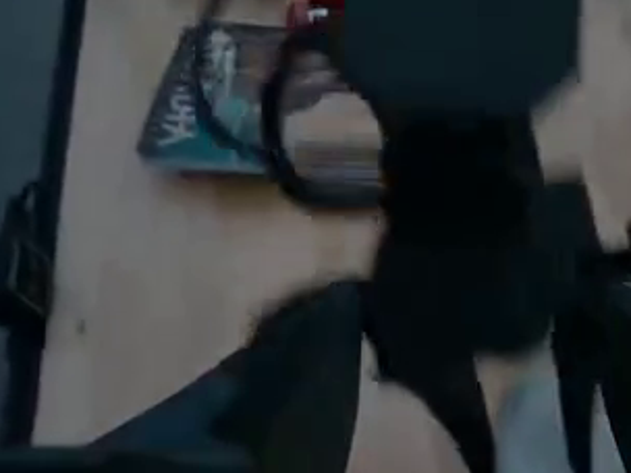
**Question:** Need depth of the spot at (x=1, y=21) from the camera.
A. 1245 millimetres
B. 1797 millimetres
C. 863 millimetres
**Answer:** B

**Question:** Where along the depth axis is the spot at (x=513, y=274), counting from the camera?
A. 107 millimetres
B. 187 millimetres
**Answer:** B

**Question:** Tell me by how much the spot at (x=428, y=438) is farther from the camera than the spot at (x=453, y=279).
A. 398 millimetres
B. 235 millimetres
**Answer:** B

**Question:** What's the distance to the spot at (x=629, y=123) from the camera position?
A. 122 millimetres
B. 259 millimetres
C. 546 millimetres
D. 58 millimetres
**Answer:** C

**Question:** Say the depth of the spot at (x=148, y=258).
A. 524 millimetres
B. 269 millimetres
C. 1017 millimetres
**Answer:** A

**Question:** Tell me how far into the scene the spot at (x=212, y=382) sits, measured from the camera.
A. 74 millimetres
B. 156 millimetres
C. 107 millimetres
**Answer:** A

**Question:** How far apart, point to point, are the spot at (x=148, y=258) and the spot at (x=1, y=21)?
A. 1539 millimetres
B. 815 millimetres
**Answer:** A

**Question:** How far would I have to move to get from the spot at (x=212, y=382) to the spot at (x=629, y=123) in a straight line?
A. 561 millimetres
B. 136 millimetres
C. 276 millimetres
**Answer:** A

